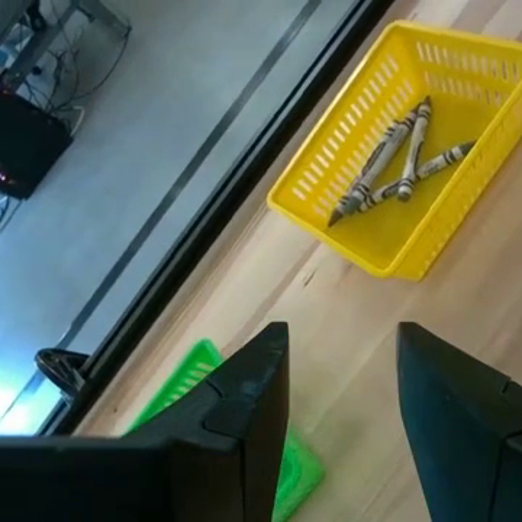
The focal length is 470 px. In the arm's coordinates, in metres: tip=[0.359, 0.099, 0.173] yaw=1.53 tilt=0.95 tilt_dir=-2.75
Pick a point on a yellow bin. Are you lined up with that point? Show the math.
Yellow bin: pixel (473, 70)
Going straight down, the gripper lands at: (500, 436)
Offset right in the image ~ 0.032 m, ignoring height (the point only appears left of the landing spot because of the viewpoint)
Offset up in the image ~ 0.209 m
Image right, in the arm's axes = (cos(yaw), sin(yaw)) = (cos(1.53), sin(1.53)) = (0.041, 0.999)
Image up, in the arm's axes = (-sin(yaw), cos(yaw)) = (-0.999, 0.041)
Move = offset right * image right + offset up * image up = 0.032 * (0.041, 0.999) + 0.209 * (-0.999, 0.041) = (-0.207, 0.041) m
New position = tip + move = (0.359, 0.099) + (-0.207, 0.041) = (0.152, 0.140) m
Length of the move = sqrt((-0.207)**2 + 0.041**2) = 0.211 m
Lined up (within 0.02 m)? 0.211 >= 0.02, so no
